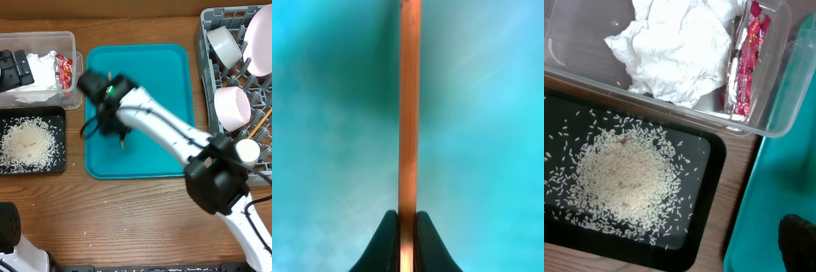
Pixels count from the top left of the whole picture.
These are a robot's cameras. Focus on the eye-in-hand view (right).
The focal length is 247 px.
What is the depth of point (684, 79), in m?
0.313
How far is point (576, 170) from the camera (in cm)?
33.5
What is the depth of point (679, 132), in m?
0.338
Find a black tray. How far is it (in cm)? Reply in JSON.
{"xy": [550, 113], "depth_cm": 32.9}
